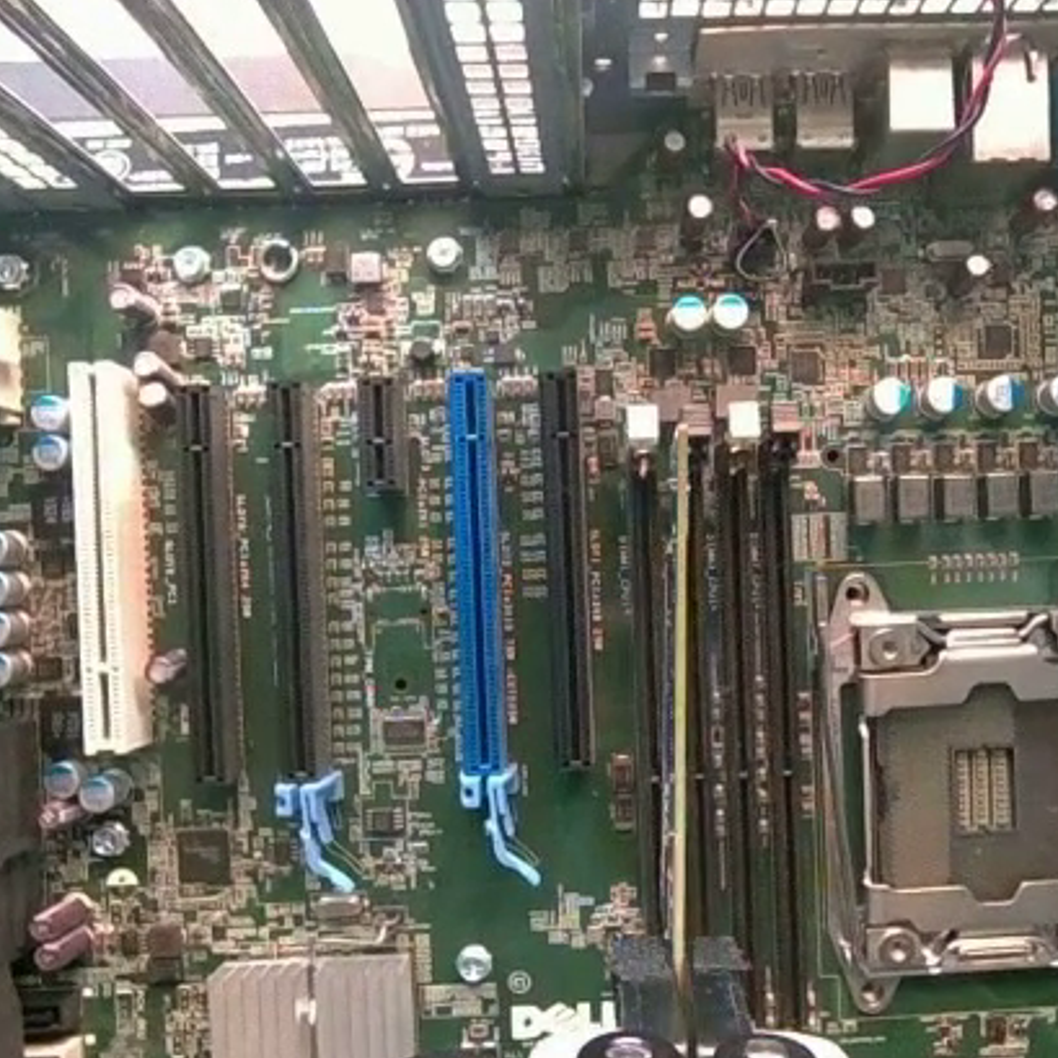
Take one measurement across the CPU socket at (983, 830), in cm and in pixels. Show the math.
True size ≈ 8.5 cm
Endpoints: (971, 610), (992, 972)
Size in pixels = √((992 - 971)² + (972 - 610)²) = 363 px
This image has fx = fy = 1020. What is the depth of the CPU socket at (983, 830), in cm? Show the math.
Distance = focal length × true size / size in pixels = 1020 × 8.5 / 363 = 23.9 cm
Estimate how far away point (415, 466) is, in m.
0.237
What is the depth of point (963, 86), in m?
0.213
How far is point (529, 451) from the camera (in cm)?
23.8
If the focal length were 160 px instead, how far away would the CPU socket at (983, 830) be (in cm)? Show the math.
Distance = focal length × true size / size in pixels = 160 × 8.5 / 363 = 3.7 cm
